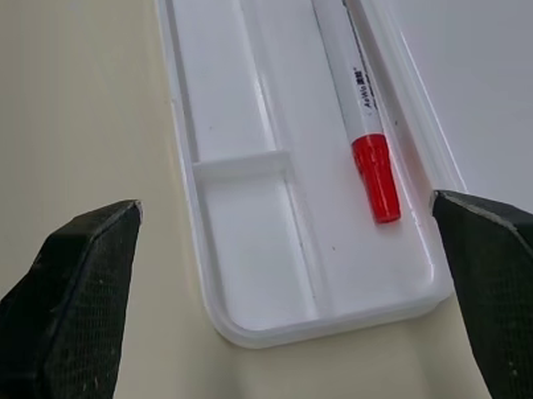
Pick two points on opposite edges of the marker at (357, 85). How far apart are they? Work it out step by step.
True size ~ 1.3 cm
Edge pixels: (337, 91), (369, 82)
Size in the image = sqrt((369 - 337)**2 + (91 - 82)**2) = 33 px
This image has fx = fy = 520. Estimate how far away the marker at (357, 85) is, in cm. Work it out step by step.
Distance = focal length * true size / size in the image = 520 * 1.3 / 33 = 20.5 cm
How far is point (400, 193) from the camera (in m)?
0.20
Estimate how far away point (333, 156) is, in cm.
20.3
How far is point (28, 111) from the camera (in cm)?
21.0
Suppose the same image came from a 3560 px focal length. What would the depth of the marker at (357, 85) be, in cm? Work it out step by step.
Distance = focal length * true size / size in the image = 3560 * 1.3 / 33 = 140.2 cm
